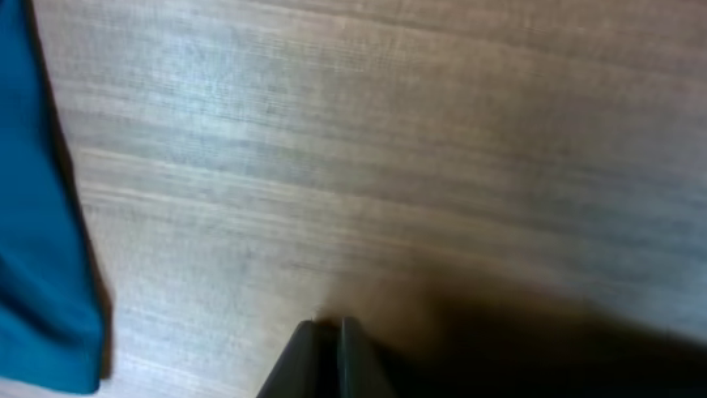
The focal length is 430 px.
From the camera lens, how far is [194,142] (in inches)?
6.81

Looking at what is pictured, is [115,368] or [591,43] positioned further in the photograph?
[115,368]

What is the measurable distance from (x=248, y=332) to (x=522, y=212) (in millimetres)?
125

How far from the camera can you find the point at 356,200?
173 millimetres

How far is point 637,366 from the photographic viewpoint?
0.178 meters

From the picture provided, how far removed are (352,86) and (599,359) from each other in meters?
0.150

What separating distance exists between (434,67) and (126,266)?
6.15 inches

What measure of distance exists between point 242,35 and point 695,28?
16.8 cm

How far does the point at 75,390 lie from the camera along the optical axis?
7.29 inches

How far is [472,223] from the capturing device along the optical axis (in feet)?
0.565

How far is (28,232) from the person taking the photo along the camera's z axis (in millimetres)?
174

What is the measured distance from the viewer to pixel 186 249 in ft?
0.593

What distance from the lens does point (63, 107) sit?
17.4cm

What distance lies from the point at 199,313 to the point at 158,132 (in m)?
0.081

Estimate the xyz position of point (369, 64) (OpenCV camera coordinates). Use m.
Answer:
(0.006, -0.052, 0.164)

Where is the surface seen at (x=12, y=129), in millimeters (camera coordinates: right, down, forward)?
(-141, -29, 166)

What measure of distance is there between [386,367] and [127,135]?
0.487 feet

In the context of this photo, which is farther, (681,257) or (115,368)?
(115,368)

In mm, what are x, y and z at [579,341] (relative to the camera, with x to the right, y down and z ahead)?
(92, 58, 178)

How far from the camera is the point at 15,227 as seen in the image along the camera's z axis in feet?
0.567
